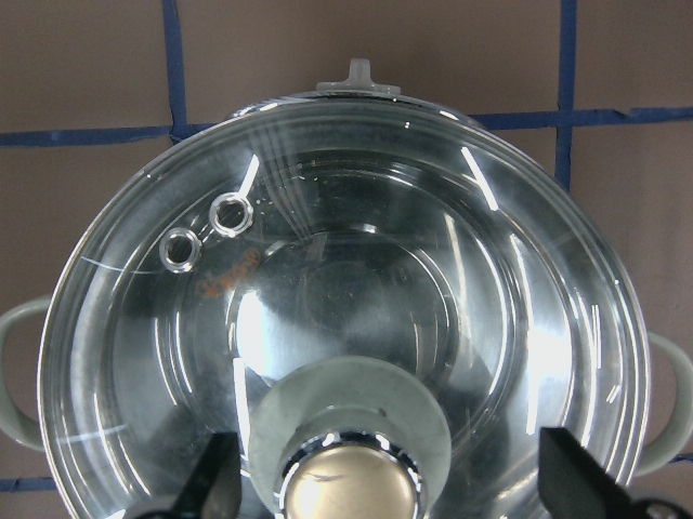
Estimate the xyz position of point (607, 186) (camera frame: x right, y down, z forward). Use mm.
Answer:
(167, -47, 325)

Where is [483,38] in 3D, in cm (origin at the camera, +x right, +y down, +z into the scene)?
(8.3, -13.6, 30.9)

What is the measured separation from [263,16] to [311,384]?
0.783 ft

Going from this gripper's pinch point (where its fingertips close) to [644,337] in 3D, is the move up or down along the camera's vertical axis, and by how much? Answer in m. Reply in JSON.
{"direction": "up", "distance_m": 0.027}

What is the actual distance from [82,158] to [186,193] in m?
0.168

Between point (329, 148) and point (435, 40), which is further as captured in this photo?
point (435, 40)

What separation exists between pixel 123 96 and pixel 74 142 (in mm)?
43

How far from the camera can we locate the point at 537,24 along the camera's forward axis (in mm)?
308

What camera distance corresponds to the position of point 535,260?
0.209 m

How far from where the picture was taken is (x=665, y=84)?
31.4 cm

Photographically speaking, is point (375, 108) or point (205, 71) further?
point (205, 71)

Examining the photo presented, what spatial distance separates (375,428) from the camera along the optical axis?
151mm

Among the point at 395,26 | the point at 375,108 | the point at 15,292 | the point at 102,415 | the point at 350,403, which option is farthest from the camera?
the point at 15,292

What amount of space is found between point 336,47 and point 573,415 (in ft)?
0.795

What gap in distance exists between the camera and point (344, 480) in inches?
5.64

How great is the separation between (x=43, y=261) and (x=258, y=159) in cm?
21.7

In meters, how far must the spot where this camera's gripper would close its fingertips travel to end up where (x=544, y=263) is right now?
0.100

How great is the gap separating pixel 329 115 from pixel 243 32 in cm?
15.8

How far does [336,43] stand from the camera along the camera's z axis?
30.9 centimetres

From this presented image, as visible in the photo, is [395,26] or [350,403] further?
[395,26]

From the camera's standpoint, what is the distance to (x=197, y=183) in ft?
0.635

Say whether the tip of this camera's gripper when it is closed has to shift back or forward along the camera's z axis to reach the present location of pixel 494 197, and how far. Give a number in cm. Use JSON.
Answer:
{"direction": "forward", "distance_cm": 4.0}

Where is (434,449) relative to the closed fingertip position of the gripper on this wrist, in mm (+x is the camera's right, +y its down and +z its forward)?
(17, 7, 10)

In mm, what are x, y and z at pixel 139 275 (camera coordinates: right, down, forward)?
(-85, 6, 205)

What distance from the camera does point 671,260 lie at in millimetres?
333

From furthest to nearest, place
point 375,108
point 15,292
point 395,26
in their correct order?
point 15,292 > point 395,26 > point 375,108

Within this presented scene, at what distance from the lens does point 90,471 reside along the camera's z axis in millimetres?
204
